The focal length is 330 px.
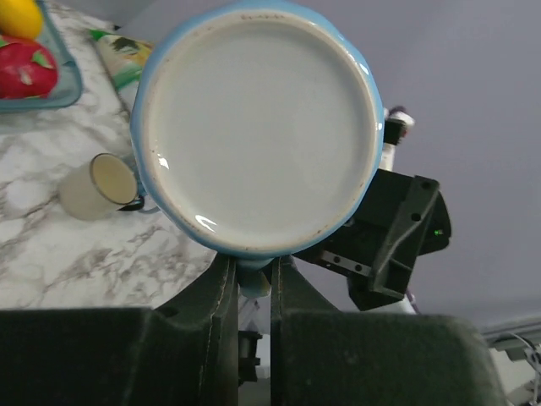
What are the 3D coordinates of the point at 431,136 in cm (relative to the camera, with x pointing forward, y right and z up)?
(70.2, 33.9, 15.0)

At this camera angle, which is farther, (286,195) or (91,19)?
(91,19)

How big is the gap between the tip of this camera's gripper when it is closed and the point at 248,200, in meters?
0.049

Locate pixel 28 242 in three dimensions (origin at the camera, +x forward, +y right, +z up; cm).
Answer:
(45.6, -34.1, -4.9)

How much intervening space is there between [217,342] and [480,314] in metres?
0.881

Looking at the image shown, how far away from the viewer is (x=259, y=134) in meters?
0.098

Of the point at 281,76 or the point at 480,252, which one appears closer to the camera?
the point at 281,76

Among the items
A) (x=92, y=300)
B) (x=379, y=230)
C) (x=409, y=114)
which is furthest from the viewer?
(x=409, y=114)

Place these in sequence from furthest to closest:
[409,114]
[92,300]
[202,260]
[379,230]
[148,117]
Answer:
[202,260]
[409,114]
[92,300]
[379,230]
[148,117]

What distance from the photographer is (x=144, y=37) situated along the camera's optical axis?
843mm

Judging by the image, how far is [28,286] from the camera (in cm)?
43.7

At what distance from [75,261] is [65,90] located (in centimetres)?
27.0

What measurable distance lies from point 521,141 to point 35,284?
0.881 metres

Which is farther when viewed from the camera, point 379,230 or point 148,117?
point 379,230

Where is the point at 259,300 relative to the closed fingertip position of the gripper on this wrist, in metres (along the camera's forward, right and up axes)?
(0.790, -0.030, -0.247)

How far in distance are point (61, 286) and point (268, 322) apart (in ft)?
1.912

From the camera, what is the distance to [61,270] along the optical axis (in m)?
0.484

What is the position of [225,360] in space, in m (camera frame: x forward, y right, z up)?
(0.085, -0.012, -0.039)

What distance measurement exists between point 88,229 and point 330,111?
56.0cm

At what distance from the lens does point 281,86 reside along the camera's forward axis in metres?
0.095

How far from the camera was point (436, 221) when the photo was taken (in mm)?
341

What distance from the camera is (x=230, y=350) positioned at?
0.093 meters

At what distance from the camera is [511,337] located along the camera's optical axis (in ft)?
2.332

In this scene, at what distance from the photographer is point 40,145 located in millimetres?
524

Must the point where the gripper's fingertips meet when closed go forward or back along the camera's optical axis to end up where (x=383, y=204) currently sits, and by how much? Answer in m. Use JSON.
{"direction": "forward", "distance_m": 0.138}

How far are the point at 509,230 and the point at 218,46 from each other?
31.84 inches

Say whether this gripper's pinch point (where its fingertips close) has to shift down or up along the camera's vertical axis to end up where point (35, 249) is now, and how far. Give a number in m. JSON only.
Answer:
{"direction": "down", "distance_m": 0.041}
